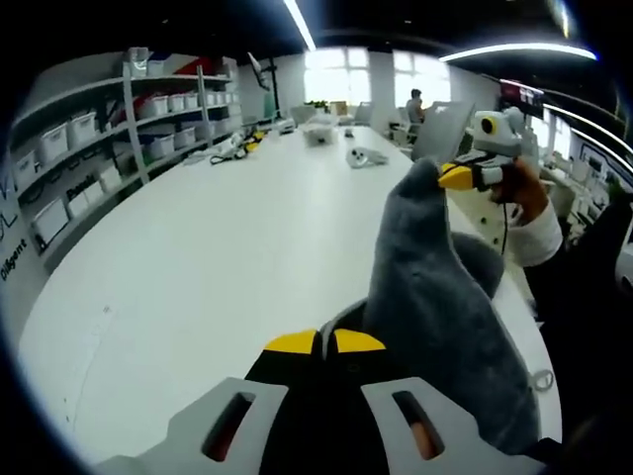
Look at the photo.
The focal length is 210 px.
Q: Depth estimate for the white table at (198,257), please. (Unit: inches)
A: 11.2 inches
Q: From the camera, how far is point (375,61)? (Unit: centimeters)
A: 386.1 centimeters
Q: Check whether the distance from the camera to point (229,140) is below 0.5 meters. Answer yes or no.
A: no
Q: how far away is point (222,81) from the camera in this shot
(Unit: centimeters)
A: 287.2 centimeters
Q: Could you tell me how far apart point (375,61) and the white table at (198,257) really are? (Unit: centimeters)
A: 599.1 centimeters
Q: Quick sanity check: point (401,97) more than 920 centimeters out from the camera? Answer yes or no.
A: no
